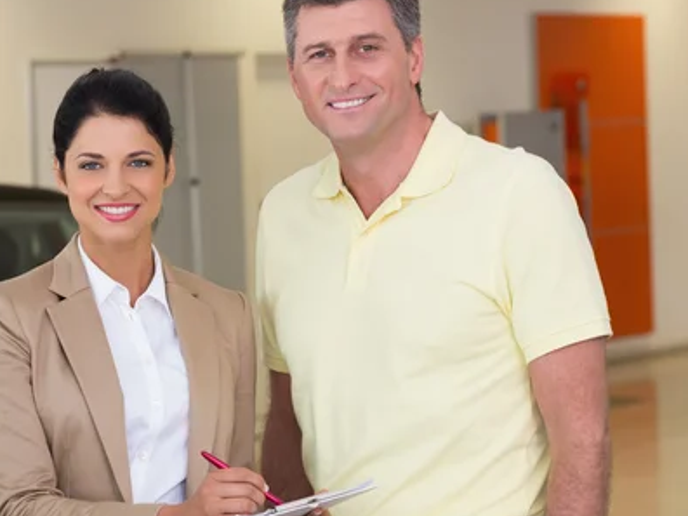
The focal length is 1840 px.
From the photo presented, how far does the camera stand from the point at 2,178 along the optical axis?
445 inches

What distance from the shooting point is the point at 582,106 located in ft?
48.7

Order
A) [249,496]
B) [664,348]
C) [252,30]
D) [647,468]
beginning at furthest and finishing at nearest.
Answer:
[664,348] → [252,30] → [647,468] → [249,496]

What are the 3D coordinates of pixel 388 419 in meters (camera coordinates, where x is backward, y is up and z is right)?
(-2.69, -0.24, 0.06)

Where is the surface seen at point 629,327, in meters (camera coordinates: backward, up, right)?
(-15.40, -0.58, 2.38)

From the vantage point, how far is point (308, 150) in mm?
12931

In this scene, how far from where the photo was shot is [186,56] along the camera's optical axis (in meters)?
12.0

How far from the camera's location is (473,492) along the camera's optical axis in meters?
2.68

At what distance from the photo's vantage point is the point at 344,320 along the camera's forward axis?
8.96 ft

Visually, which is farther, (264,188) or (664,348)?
(664,348)

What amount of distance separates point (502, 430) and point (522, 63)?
12083 mm

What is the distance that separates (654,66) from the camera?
1577 cm

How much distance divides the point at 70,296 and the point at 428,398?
54 centimetres

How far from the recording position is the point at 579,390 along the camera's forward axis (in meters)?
2.63

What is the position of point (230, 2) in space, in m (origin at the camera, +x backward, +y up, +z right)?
(-12.35, 1.72, -0.76)

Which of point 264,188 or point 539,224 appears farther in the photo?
point 264,188

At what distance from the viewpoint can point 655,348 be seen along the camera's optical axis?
51.6 feet

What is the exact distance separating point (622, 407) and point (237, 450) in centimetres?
1020

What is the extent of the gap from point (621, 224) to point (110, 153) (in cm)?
1306

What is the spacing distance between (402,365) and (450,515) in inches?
9.0

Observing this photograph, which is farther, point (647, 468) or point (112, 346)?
point (647, 468)

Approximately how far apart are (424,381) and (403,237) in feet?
0.71

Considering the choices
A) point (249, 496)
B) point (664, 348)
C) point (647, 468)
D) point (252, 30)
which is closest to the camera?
point (249, 496)
